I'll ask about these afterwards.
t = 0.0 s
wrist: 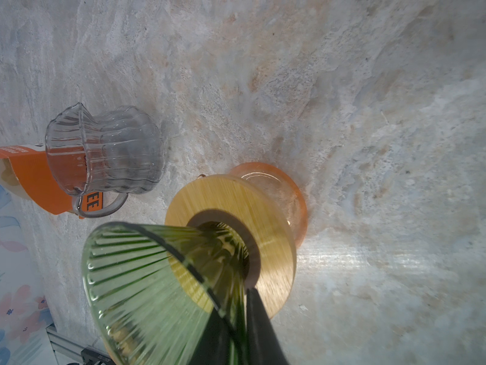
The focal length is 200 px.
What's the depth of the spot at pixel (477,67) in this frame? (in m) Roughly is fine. 0.14
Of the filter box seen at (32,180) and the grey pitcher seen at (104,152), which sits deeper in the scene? filter box
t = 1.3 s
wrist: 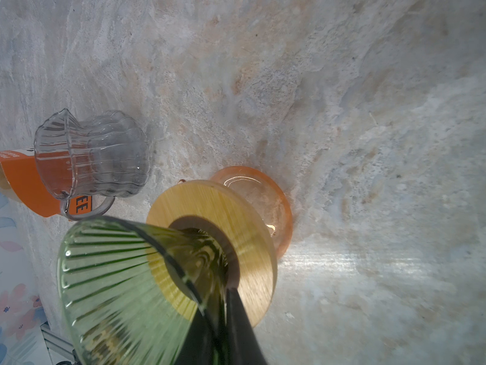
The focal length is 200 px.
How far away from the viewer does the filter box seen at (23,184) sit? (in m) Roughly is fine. 0.23
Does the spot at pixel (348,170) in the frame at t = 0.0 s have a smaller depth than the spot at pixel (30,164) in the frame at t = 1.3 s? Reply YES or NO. YES
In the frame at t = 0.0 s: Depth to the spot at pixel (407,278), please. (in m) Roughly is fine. 0.19
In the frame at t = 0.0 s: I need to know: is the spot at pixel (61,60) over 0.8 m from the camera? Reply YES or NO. NO
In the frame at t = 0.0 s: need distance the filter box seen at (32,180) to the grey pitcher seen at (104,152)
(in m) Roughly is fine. 0.13
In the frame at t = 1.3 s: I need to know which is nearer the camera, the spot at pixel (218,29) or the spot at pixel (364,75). spot at pixel (364,75)
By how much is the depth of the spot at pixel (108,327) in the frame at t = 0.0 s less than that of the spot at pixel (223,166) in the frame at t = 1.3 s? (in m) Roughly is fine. 0.12
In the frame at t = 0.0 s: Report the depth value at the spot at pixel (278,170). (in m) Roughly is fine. 0.21
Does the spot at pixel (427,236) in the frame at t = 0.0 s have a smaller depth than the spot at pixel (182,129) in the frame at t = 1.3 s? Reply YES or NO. YES
